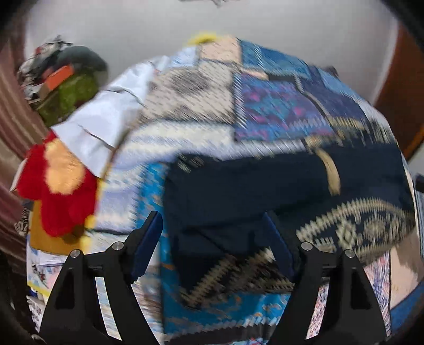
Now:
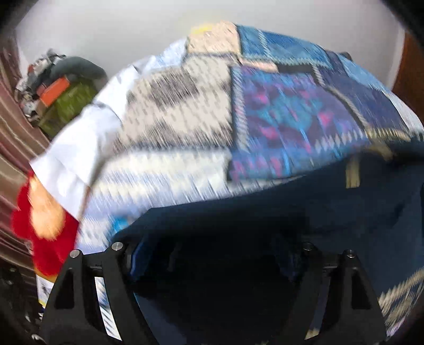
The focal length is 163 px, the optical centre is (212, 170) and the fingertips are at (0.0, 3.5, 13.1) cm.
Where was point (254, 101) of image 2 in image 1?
[249, 98]
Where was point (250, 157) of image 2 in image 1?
[247, 131]
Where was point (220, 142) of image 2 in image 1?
[226, 121]
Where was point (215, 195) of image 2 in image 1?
[228, 148]
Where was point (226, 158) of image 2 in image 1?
[231, 130]
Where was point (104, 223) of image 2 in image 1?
[137, 168]
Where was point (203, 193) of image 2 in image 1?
[219, 147]
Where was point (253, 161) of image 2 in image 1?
[250, 132]
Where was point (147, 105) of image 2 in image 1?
[169, 92]
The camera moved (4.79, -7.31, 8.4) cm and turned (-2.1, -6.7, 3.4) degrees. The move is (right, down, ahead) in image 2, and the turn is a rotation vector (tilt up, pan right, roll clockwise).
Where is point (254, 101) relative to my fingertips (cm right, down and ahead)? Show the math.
In image 1: (249, 98)
Lens distortion: too large to triangulate
Estimated depth ≈ 26.2 cm
Right of the camera ≈ 7.4 cm
Down from the camera ≈ -12.1 cm
Offset = (right, down, depth) - fingertips = (7.4, -12.1, 26.2) - (0.0, 3.5, 13.1) = (7.4, -15.6, 13.1) cm
If I closed now, would that point be between the fingertips? no
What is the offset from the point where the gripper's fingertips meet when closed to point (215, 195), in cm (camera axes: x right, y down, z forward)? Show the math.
In image 1: (228, 148)
Lens distortion: small
With the camera's turn undone = (228, 148) rotated by (2.1, 6.7, -3.4) degrees = (246, 140)
Disparity in y = 140 - 195 = -55 px
Pixels from centre = 140 - 170 = -30 px
Depth = (focal length × move down - pixels from centre × move ahead) / disparity = (163 × (-7.31) - (-30) × 8.4) / (-55) = (-1191.53 - (-252)) / (-55) = -939.53 / (-55) = 17.1 cm
Right of the camera = (x - centre x) × depth / focal length = (215 - 212) × 17.1 / 163 = 0.3 cm
Down from the camera = (y - centre y) × depth / focal length = (195 - 170) × 17.1 / 163 = 2.6 cm
Offset = (right, down, depth) - fingertips = (0.3, 2.6, 17.1) - (0.0, 3.5, 13.1) = (0.3, -0.9, 4.0) cm
If I closed now, would that point be between the fingertips? no
